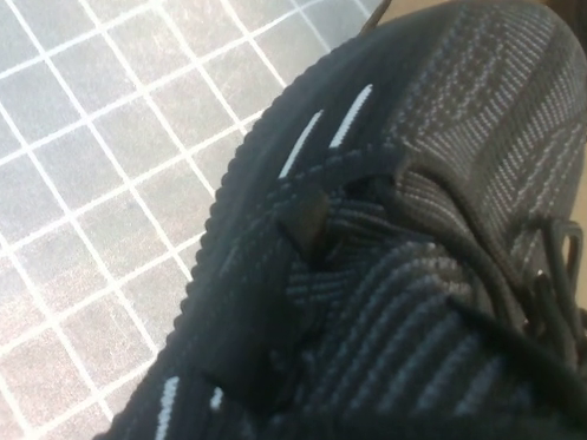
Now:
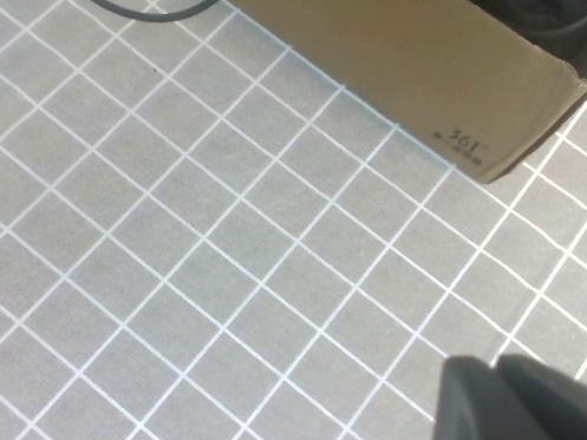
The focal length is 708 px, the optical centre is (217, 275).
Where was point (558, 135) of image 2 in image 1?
out of view
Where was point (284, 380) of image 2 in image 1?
out of view
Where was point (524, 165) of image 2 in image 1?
out of view
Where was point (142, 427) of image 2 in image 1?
out of view
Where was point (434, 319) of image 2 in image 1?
out of view
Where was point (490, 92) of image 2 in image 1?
out of view
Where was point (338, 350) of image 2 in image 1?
out of view
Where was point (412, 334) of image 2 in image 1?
out of view
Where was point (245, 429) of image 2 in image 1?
out of view
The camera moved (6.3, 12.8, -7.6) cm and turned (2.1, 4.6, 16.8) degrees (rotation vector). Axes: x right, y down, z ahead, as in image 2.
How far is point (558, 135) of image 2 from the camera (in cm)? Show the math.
Same point in image 1: out of view, so can't triangulate
Depth by eye ≈ 52.1 cm
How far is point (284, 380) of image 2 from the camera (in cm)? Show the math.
Same point in image 1: out of view, so can't triangulate
Depth by eye ≈ 43.6 cm
